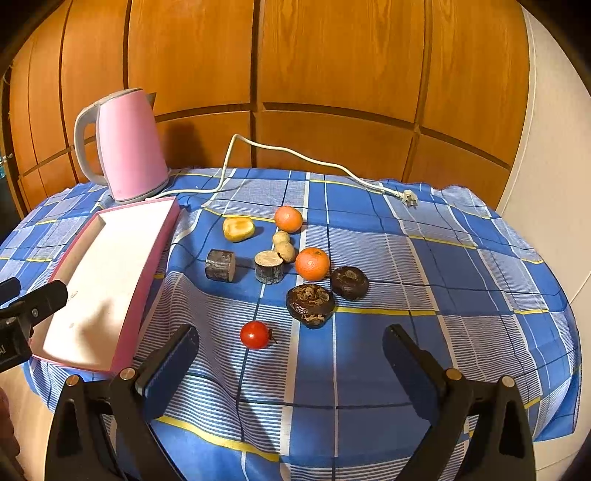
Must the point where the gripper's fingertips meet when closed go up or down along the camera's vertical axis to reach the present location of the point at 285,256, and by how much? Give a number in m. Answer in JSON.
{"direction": "up", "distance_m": 0.039}

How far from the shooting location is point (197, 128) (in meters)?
0.464

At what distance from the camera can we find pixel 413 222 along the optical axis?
14.80 inches

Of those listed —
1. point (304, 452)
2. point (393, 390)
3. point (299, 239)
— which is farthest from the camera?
point (299, 239)

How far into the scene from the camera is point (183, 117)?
0.442 m

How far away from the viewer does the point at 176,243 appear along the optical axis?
0.269 metres

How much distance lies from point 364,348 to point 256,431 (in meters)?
0.124

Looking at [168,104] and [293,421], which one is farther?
[168,104]

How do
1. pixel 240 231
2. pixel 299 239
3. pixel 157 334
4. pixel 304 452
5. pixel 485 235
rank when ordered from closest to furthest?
pixel 304 452 → pixel 157 334 → pixel 240 231 → pixel 299 239 → pixel 485 235

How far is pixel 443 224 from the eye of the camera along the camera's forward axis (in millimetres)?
383

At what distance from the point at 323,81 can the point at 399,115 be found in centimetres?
18.9

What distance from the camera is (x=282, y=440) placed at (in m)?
0.128

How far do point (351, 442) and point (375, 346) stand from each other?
98 millimetres

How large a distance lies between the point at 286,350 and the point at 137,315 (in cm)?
15.2

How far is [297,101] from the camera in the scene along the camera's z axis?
1.359ft

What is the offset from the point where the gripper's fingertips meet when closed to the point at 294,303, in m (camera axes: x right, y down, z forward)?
(0.003, 0.005, 0.082)

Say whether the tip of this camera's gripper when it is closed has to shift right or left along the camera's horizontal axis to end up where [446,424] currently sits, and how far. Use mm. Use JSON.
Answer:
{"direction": "right", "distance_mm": 44}

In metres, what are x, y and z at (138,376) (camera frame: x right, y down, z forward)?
(-0.056, 0.043, 0.061)

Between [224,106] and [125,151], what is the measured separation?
9.78 inches

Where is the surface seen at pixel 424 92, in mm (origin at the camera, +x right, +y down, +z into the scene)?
(310, -384, 353)

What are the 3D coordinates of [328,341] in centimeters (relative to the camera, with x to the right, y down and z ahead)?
(3.6, 7.9, 20.3)

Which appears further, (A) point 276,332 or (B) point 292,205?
(B) point 292,205

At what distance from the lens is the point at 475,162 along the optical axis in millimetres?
432

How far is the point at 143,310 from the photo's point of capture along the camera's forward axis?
200 millimetres

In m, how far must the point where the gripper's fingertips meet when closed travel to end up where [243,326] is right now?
0.079

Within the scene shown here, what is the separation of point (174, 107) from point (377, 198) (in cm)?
53.1

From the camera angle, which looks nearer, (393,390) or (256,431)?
(256,431)
